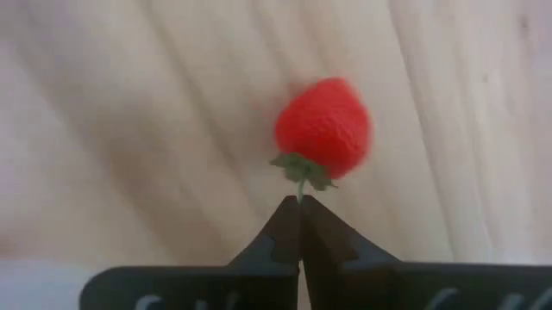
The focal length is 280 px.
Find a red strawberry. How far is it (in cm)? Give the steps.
Position in the image: (322, 125)
Opposite edges: (292, 100), (346, 172)
Span in the image = √((346 − 292)² + (172 − 100)²) = 90 px
True span ≈ 3.9 cm
Depth = focal length × true span / span in the image = 280 × 3.9 / 90 = 12.1 cm
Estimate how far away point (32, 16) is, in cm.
10.0
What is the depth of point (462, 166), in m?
0.164
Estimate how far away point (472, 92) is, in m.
0.150
